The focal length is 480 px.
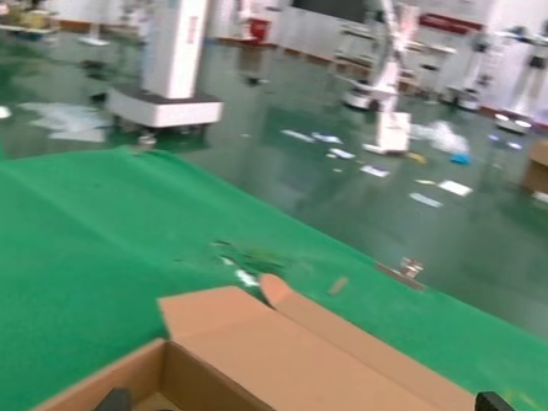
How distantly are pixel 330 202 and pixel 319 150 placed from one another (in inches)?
34.37

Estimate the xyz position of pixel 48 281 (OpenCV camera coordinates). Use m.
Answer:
(-0.231, 0.078, 0.494)

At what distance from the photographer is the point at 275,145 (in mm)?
3537

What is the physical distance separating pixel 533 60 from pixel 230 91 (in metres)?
3.461

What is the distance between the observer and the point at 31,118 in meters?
3.009

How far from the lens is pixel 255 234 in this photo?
693mm

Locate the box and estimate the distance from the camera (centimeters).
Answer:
[309, 379], 41.2 centimeters

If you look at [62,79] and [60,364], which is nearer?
[60,364]

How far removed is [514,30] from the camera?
541.7 centimetres

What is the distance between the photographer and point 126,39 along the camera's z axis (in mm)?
5340

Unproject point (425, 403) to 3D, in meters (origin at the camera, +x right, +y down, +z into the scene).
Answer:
(0.143, 0.187, 0.456)

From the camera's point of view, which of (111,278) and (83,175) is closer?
(111,278)

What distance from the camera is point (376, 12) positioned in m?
4.773

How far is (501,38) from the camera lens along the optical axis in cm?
549.0

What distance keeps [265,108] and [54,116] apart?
1823mm

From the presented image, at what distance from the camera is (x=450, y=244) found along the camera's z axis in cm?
270.0

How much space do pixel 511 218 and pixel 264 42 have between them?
4.108 metres

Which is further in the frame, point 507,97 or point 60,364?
point 507,97
